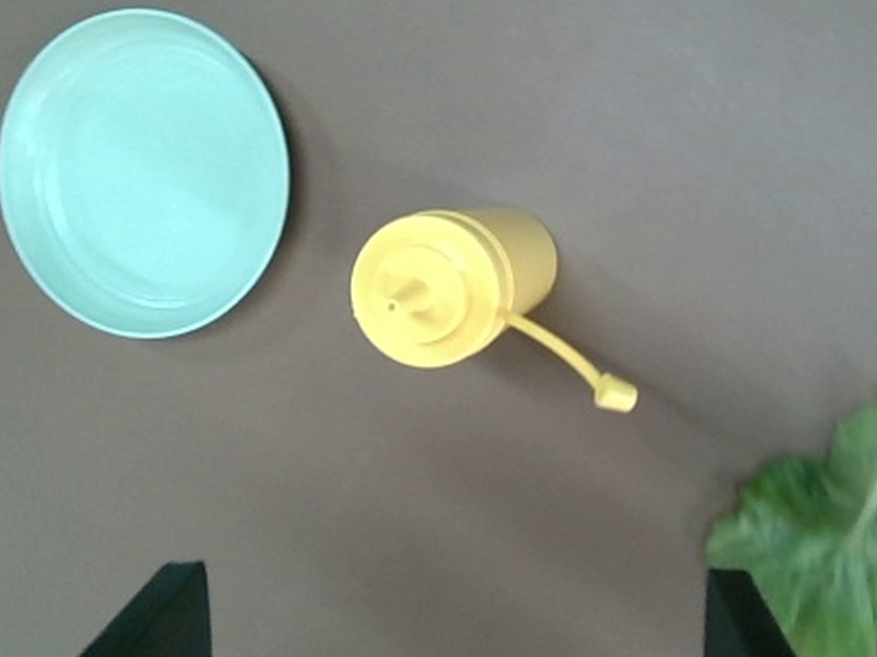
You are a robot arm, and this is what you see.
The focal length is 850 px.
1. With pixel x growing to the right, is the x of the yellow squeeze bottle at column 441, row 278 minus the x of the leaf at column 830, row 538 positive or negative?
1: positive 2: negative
2
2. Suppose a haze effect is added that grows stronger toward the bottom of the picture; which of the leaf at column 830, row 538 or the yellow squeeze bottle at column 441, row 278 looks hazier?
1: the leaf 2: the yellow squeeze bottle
1
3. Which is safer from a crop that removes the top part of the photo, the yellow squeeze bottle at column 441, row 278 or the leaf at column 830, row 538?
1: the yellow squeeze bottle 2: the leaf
2
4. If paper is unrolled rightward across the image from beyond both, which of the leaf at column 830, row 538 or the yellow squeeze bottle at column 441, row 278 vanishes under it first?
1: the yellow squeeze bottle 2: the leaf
1
